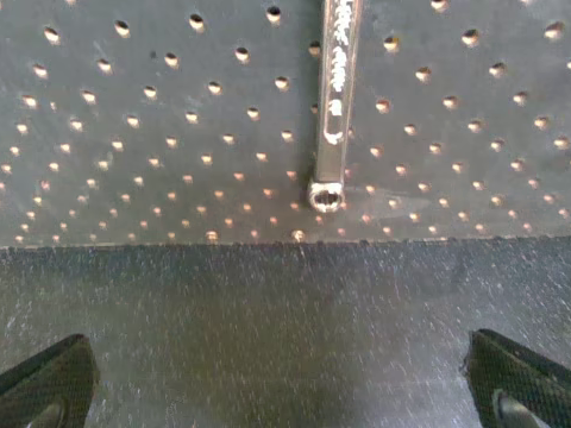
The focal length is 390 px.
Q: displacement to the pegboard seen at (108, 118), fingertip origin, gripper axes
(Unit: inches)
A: 3.0 inches to the left, 1.5 inches up, 3.6 inches forward.
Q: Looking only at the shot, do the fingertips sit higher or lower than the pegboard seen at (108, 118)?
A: Lower.
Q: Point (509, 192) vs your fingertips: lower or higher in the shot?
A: Higher.
